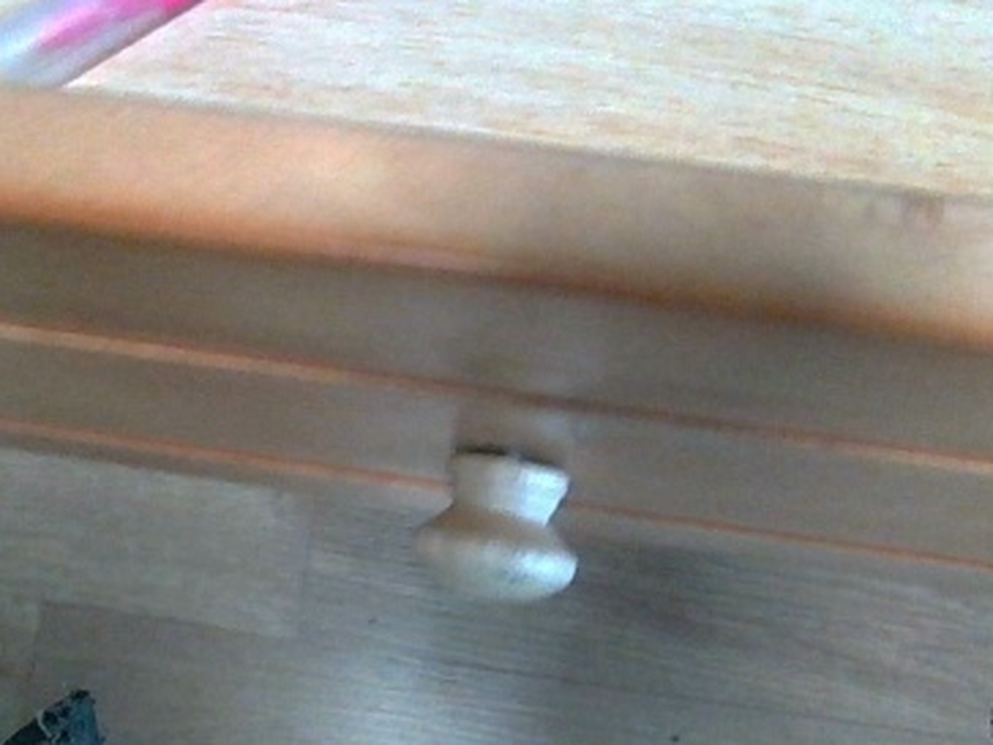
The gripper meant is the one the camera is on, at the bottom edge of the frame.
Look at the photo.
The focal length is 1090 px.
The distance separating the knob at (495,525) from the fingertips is 62 millimeters.
